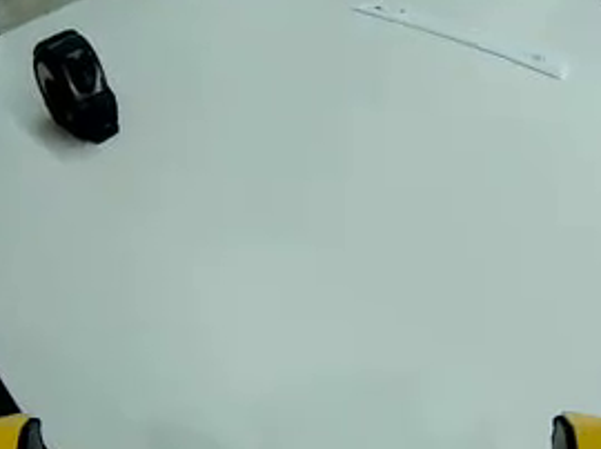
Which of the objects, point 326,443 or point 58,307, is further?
point 58,307

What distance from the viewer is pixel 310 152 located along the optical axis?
0.37 metres

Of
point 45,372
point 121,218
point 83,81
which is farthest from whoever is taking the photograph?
point 83,81

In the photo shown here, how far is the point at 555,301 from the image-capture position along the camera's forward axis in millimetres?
263

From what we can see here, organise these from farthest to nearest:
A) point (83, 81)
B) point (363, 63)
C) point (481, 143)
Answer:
point (363, 63) → point (481, 143) → point (83, 81)

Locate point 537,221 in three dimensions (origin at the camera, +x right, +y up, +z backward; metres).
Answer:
(0.173, 0.001, -0.313)

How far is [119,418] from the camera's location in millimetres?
213

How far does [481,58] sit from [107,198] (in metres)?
0.44

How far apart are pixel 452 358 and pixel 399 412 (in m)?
0.04

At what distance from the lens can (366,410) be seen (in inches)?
8.69

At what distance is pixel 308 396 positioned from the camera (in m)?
0.23

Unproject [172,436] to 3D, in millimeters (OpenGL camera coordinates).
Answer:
(-63, -105, -209)

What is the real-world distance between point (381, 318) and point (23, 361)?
0.21 meters

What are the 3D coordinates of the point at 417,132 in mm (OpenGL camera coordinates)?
(100, 79, -389)

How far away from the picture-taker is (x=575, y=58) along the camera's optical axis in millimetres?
530

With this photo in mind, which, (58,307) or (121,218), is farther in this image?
(121,218)

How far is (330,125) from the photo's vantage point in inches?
15.56

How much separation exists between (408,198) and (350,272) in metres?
0.08

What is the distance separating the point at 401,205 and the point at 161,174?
0.593 feet

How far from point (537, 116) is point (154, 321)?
0.39 meters

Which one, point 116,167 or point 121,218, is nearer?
point 121,218

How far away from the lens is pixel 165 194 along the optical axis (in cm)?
33.3

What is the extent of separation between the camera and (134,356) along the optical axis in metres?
0.24
